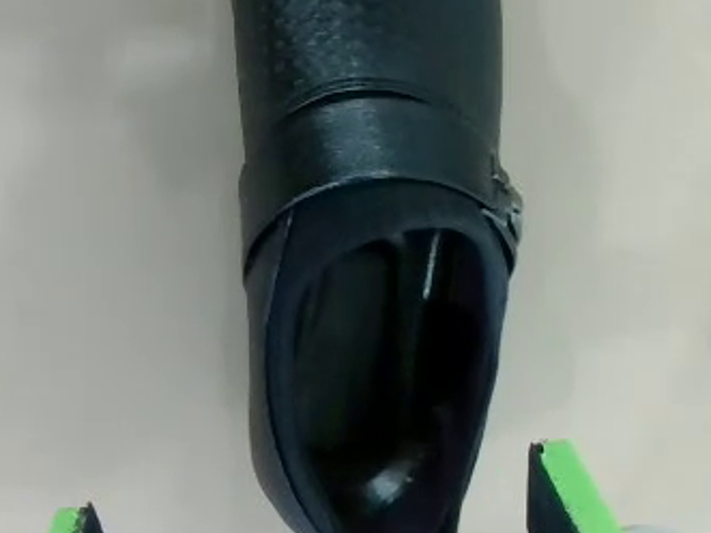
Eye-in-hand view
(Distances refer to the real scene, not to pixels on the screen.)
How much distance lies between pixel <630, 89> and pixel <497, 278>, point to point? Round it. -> around 0.13 m
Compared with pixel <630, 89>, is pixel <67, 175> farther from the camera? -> no
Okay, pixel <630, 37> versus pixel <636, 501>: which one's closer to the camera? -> pixel <630, 37>
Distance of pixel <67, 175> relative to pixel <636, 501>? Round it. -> around 0.31 m
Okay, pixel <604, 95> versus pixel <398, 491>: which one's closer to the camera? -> pixel <398, 491>
